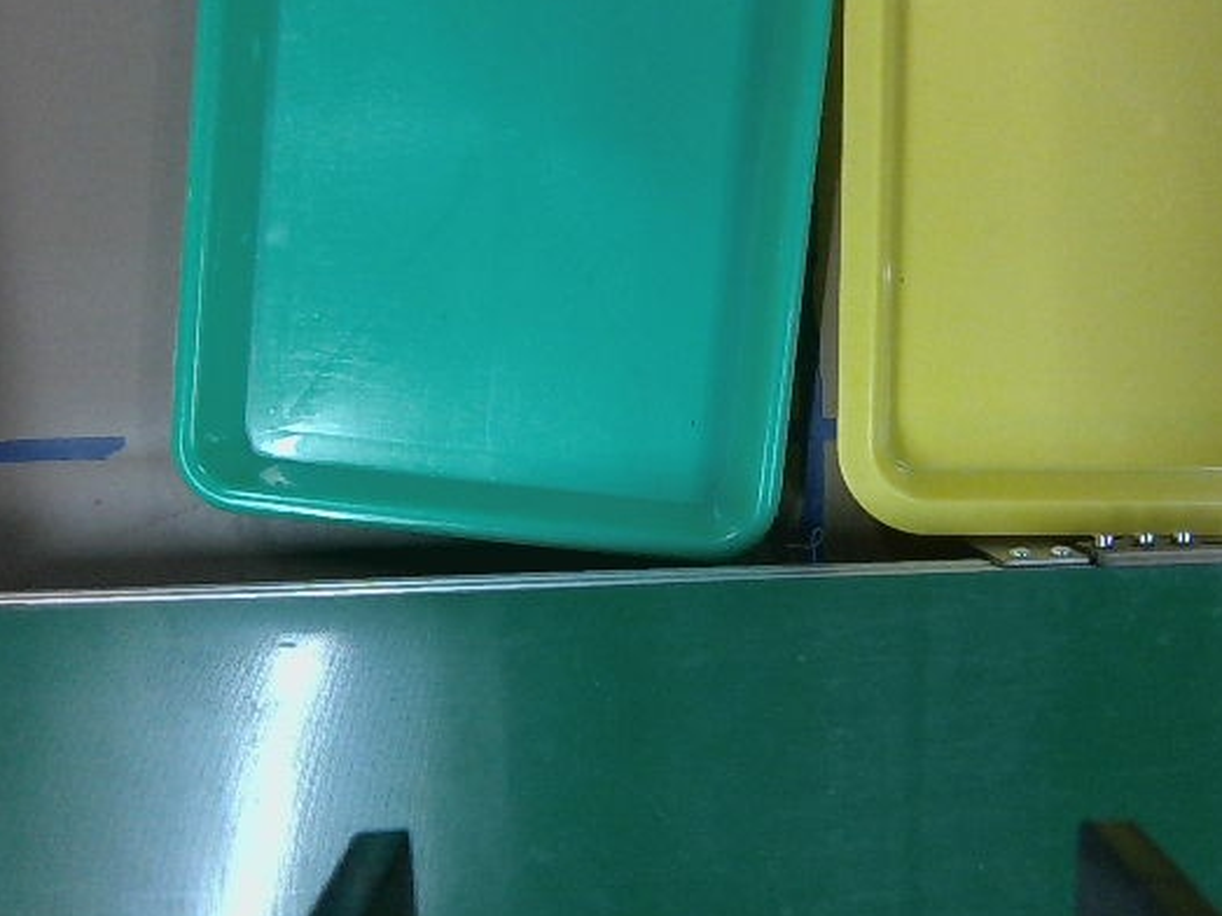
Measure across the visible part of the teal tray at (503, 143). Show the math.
Real size ≈ 24.9 cm
Edges: (191, 188), (804, 229)
Size in the image = sqrt((804 - 191)^2 + (229 - 188)^2) = 614 px
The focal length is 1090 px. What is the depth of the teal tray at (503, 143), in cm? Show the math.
Distance from the camera = focal length * real size / size in the image = 1090 * 24.9 / 614 = 44.2 cm
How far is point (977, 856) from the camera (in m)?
0.405
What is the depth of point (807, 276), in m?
0.456
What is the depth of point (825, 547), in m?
0.468
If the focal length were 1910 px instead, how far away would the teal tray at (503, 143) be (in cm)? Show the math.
Distance from the camera = focal length * real size / size in the image = 1910 * 24.9 / 614 = 77.5 cm
